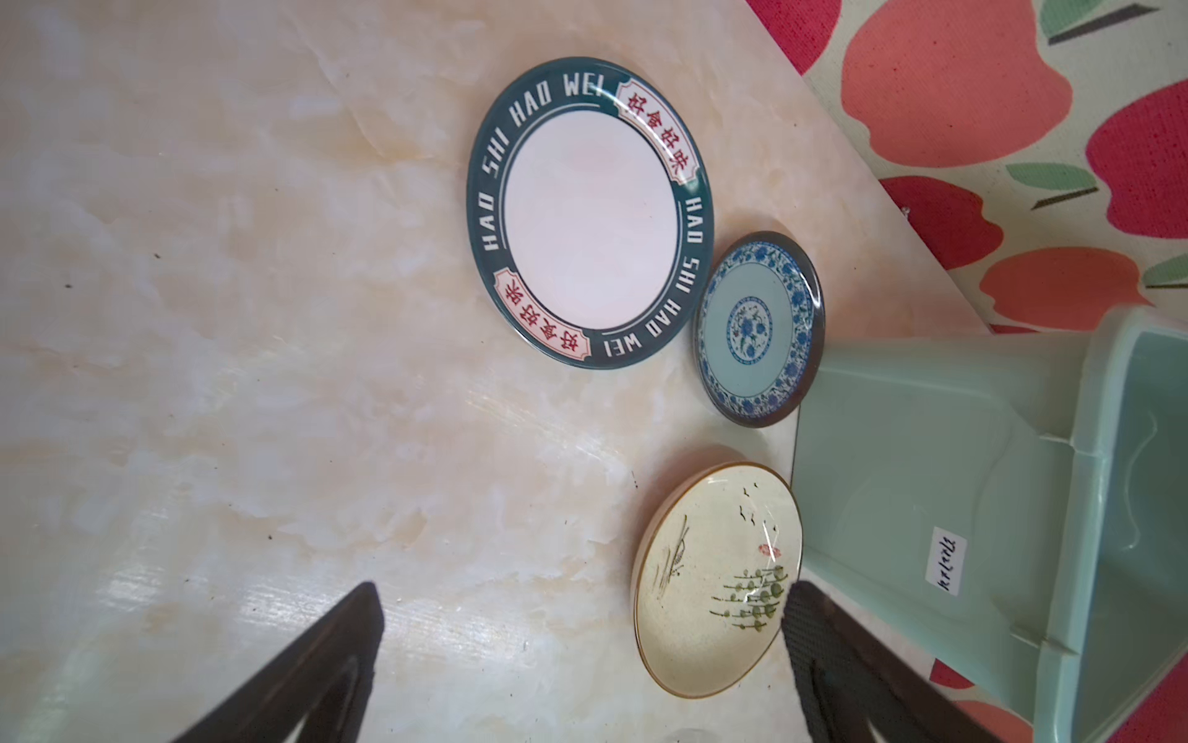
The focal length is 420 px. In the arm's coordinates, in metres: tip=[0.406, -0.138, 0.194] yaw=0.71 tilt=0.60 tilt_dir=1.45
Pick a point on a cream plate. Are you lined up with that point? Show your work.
Cream plate: pixel (715, 571)
Where the gripper would land if it went straight down: (448, 433)
Offset right in the image ≈ 0.217 m
Offset up in the image ≈ -0.135 m
Image right, in the arm's axes = (cos(yaw), sin(yaw)) = (cos(0.71), sin(0.71)) = (0.758, 0.652)
Image up, in the arm's axes = (-sin(yaw), cos(yaw)) = (-0.652, 0.758)
Move = offset right × image right + offset up × image up = 0.217 × (0.758, 0.652) + (-0.135) × (-0.652, 0.758) = (0.253, 0.039) m
New position = tip + move = (0.406, -0.138) + (0.253, 0.039) = (0.659, -0.099) m
Distance to move = √(0.253² + 0.039²) = 0.256 m
Lined up (within 0.02 m)? 0.256 ≥ 0.02, so no
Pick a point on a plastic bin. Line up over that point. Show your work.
Plastic bin: pixel (1016, 442)
Where the gripper would land if it went straight down: (448, 433)
Offset right in the image ≈ 0.303 m
Offset up in the image ≈ -0.006 m
Image right, in the arm's axes = (cos(yaw), sin(yaw)) = (cos(0.71), sin(0.71)) = (0.758, 0.652)
Image up, in the arm's axes = (-sin(yaw), cos(yaw)) = (-0.652, 0.758)
Move = offset right × image right + offset up × image up = 0.303 × (0.758, 0.652) + (-0.006) × (-0.652, 0.758) = (0.234, 0.193) m
New position = tip + move = (0.406, -0.138) + (0.234, 0.193) = (0.640, 0.055) m
Distance to move = √(0.234² + 0.193²) = 0.303 m
Lined up before the move (within 0.02 m)? 0.303 ≥ 0.02, so no
